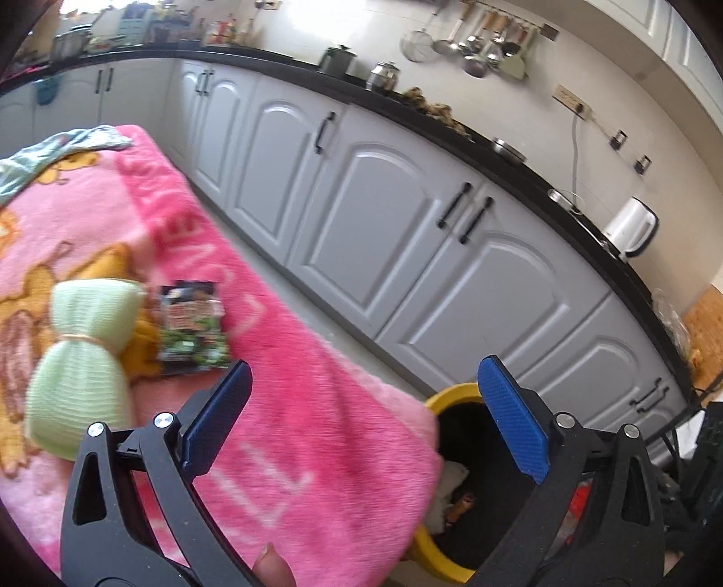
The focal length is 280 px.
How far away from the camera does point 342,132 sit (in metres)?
0.646

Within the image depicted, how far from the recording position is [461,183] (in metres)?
0.552

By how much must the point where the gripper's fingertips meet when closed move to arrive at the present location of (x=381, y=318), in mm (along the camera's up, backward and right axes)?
(-57, -696, 59)

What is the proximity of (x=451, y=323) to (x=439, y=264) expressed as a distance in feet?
0.534

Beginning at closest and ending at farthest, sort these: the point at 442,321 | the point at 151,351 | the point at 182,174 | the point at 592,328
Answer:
1. the point at 151,351
2. the point at 592,328
3. the point at 442,321
4. the point at 182,174

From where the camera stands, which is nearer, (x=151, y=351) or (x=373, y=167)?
(x=151, y=351)

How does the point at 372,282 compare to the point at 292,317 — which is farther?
the point at 372,282

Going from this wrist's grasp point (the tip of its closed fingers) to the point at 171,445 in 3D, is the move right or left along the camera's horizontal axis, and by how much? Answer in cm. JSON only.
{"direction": "left", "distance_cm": 5.4}

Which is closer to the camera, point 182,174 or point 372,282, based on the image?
point 372,282

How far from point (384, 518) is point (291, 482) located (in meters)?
0.066

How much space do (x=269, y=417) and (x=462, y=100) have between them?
121.0 cm

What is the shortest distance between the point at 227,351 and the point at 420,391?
32.07 inches

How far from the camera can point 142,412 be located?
0.120 m

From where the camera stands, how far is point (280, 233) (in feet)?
2.979

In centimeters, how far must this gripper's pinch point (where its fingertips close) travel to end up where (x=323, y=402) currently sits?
7.0

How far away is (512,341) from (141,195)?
797 mm

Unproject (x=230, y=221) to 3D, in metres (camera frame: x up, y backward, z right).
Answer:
(0.276, -1.048, -0.546)

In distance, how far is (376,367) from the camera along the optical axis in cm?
91.4

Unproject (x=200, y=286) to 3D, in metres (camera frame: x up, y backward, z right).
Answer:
(0.000, -0.191, -0.125)

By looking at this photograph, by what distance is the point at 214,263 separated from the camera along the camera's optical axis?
0.765 feet

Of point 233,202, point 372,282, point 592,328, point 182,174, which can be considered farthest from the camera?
point 182,174

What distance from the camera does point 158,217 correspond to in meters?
0.223

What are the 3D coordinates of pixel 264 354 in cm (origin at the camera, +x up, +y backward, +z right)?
(-5.1, -19.6, -7.3)

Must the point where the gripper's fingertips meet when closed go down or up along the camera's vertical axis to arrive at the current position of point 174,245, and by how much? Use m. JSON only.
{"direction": "up", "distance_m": 0.076}

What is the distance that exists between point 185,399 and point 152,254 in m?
0.141

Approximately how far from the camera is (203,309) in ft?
0.591

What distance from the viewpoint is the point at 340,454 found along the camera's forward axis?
6.18 inches
